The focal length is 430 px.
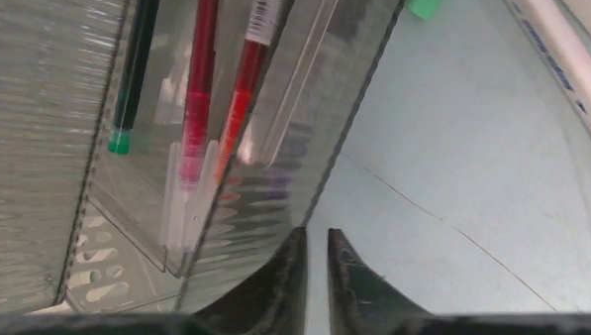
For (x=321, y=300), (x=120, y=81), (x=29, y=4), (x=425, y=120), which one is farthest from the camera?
(x=321, y=300)

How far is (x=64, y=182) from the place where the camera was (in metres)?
0.140

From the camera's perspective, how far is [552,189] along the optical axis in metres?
0.157

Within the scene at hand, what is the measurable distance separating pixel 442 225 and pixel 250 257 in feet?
0.307

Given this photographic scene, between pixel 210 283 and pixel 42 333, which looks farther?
pixel 210 283

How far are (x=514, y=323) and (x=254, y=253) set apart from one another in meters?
0.104

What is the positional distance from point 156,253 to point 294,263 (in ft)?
0.315

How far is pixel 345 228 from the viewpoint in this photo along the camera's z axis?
0.210 metres

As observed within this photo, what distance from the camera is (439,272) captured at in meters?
0.183

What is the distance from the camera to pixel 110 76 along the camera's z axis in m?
0.136

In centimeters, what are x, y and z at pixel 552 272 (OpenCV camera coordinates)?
(9.9, 4.0, 15.7)

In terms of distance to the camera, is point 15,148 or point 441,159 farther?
point 441,159

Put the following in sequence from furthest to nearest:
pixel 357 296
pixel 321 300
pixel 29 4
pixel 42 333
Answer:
pixel 321 300 > pixel 29 4 > pixel 357 296 > pixel 42 333

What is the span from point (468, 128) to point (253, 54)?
9.4cm

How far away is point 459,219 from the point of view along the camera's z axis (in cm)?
17.8

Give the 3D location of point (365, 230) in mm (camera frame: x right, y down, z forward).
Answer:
(34, 31, 204)

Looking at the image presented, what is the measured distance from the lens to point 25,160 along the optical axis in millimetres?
128

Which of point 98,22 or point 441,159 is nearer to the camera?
point 98,22

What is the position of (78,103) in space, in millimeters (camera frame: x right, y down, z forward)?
(-65, -19, 133)

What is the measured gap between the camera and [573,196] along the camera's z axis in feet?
0.502

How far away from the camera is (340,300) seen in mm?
85

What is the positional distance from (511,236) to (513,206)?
12 mm

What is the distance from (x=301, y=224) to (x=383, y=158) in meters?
0.072
